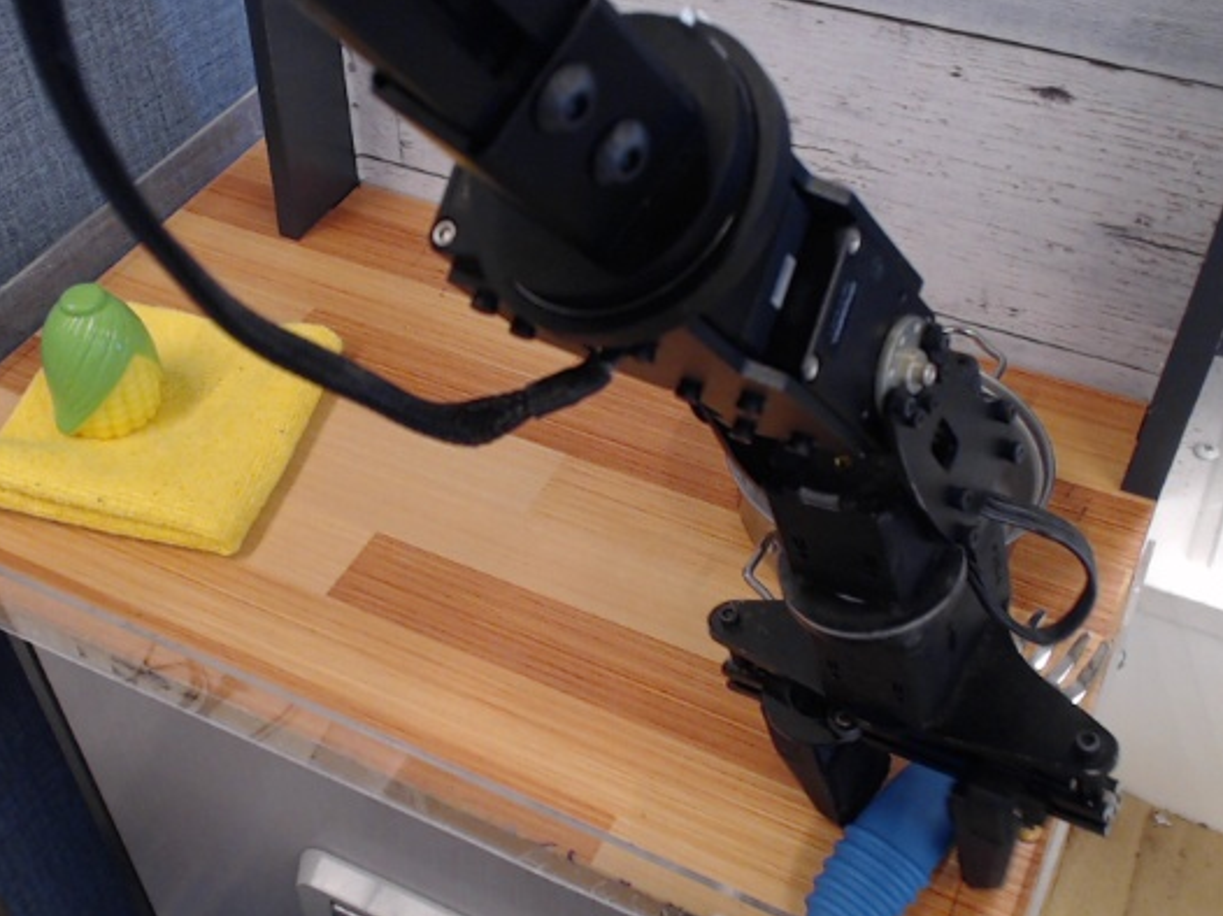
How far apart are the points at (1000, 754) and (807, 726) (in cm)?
5.5
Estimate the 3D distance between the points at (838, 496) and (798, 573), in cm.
3.2
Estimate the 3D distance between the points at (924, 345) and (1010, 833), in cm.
13.5
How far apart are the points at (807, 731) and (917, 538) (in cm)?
8.9
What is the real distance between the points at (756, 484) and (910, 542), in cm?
3.4
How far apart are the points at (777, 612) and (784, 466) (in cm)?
8.5
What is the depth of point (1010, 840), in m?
0.33
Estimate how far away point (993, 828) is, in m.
0.33
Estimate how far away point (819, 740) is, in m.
0.36
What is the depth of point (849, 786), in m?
0.39
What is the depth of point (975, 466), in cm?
28.3
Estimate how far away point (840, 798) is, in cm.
38.7
